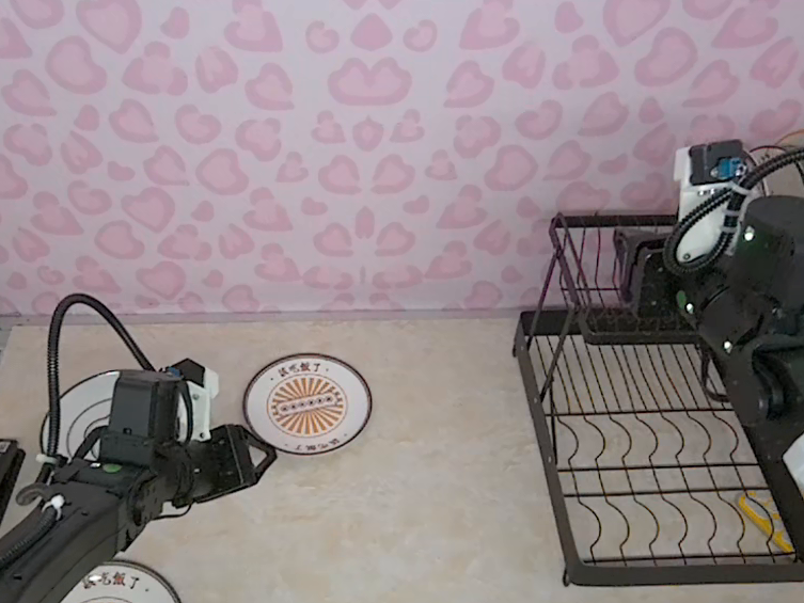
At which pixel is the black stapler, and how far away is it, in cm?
(5, 459), 104.6 cm
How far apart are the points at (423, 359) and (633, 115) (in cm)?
42.5
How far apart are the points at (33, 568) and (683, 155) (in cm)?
58.0
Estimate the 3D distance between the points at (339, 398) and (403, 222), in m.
0.27
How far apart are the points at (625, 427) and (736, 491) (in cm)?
15.4
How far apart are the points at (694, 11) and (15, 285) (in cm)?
99.0
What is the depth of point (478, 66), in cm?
97.0
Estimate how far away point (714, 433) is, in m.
1.07
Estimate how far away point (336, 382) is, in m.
1.14
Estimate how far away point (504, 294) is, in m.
1.25
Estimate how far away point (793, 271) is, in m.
0.53
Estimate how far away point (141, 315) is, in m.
1.28
